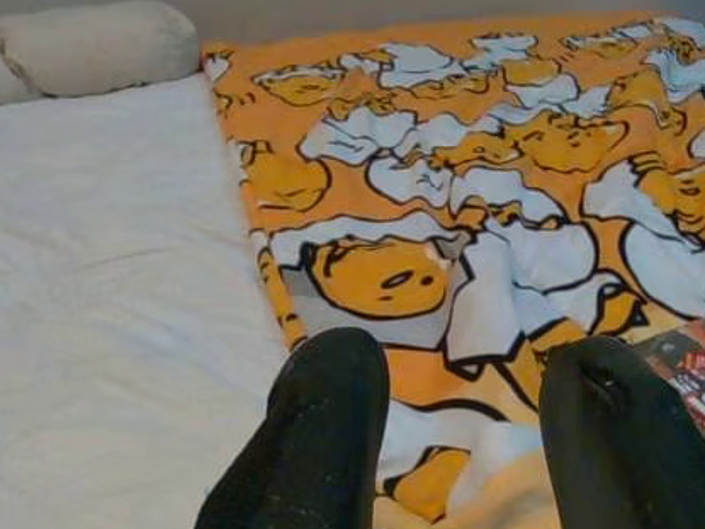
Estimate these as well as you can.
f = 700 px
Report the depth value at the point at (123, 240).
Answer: around 26.5 inches
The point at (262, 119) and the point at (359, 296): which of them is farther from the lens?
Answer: the point at (262, 119)
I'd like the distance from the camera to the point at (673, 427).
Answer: around 2.7 inches
